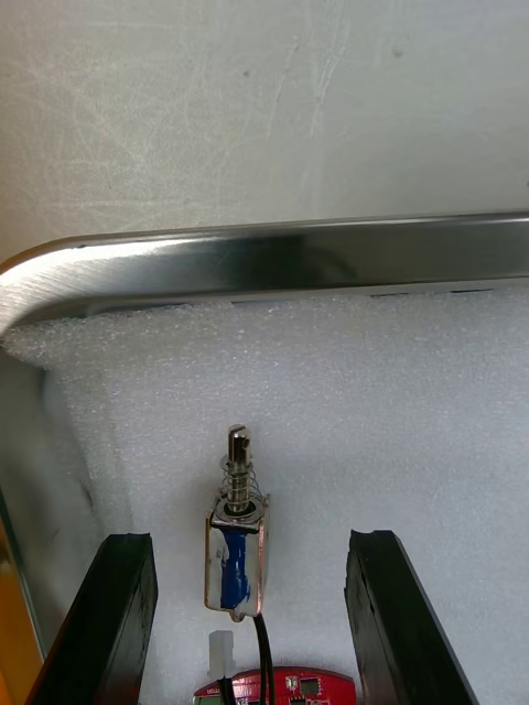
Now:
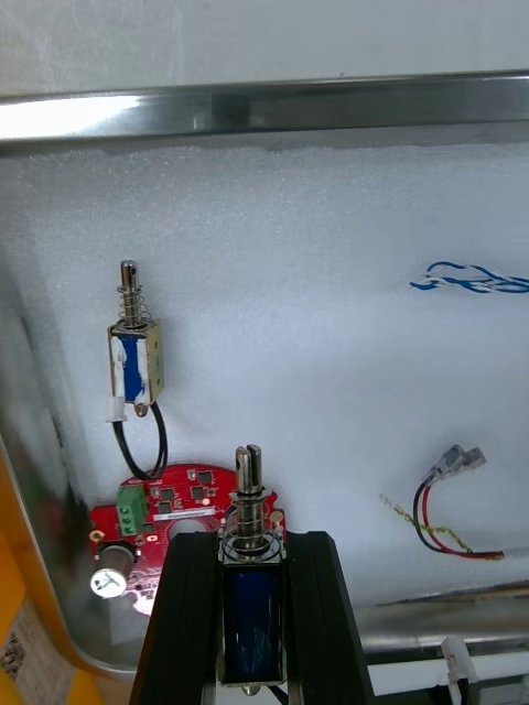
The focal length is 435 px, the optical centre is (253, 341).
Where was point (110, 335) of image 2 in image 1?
[209, 526]
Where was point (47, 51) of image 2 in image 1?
[146, 161]
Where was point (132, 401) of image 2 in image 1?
[231, 609]
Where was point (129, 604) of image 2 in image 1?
out of view
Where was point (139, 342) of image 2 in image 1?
[249, 537]
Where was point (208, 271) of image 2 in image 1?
[335, 430]
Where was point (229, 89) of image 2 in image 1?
[429, 223]
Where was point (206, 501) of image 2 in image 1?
out of view
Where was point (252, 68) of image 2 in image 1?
[412, 178]
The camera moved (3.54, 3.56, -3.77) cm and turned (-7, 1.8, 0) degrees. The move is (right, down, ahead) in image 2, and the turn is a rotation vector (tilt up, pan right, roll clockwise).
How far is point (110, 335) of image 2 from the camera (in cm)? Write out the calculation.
Same point in image 1: (209, 526)
Lens distortion: small
With the camera's turn undone = (209, 526) rotated by (7, -1.8, 0) degrees = (197, 467)
Parallax in y = 467 - 335 = 132 px
Pixels from centre = 467 - 341 = 126 px
Depth = (focal length * move down - pixels from centre * move ahead) / parallax = (435 * 3.56 - 126 * (-3.77)) / 132 = (1548.6 - (-475.02)) / 132 = 2023.62 / 132 = 15.3 cm
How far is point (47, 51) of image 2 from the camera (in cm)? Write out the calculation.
Same point in image 1: (146, 161)
Lens distortion: too large to triangulate
Estimated depth ~ 13.2 cm
